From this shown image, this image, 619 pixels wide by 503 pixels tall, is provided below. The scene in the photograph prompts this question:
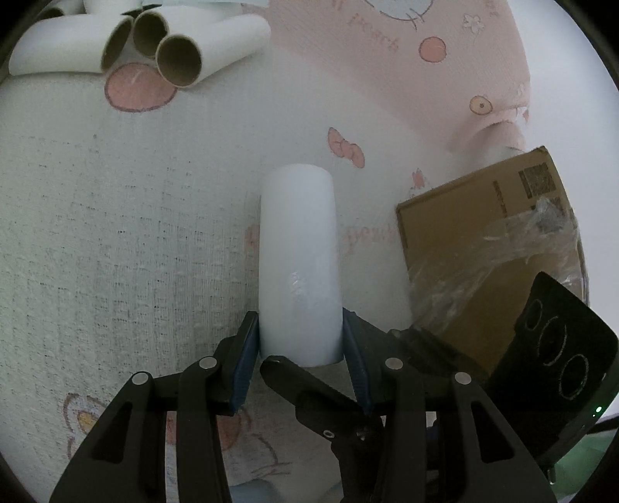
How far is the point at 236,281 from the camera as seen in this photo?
12.6 centimetres

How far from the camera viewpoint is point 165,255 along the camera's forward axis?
10.4 cm

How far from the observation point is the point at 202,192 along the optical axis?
0.123 m

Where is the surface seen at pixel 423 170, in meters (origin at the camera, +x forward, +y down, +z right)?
(0.379, -0.159, 0.217)

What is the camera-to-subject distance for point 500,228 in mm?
164

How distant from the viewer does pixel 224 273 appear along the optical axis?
12.3 cm

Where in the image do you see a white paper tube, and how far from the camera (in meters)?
(298, 255), 0.110 meters

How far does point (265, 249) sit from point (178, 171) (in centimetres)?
6.9

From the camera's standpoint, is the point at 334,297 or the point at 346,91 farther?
the point at 346,91

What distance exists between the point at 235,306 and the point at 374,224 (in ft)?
0.526

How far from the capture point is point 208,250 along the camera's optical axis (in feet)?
0.393

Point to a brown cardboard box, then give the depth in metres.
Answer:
(491,248), 0.171 metres

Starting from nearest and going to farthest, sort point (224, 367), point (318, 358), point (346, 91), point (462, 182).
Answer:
point (224, 367) → point (318, 358) → point (462, 182) → point (346, 91)

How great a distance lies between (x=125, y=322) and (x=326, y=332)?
0.094 meters

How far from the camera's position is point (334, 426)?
0.067 metres

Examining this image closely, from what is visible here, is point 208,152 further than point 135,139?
Yes

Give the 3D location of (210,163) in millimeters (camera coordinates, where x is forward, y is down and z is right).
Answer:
(129, -57, -58)

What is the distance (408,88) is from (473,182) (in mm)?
289

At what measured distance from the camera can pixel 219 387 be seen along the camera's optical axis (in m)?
0.067
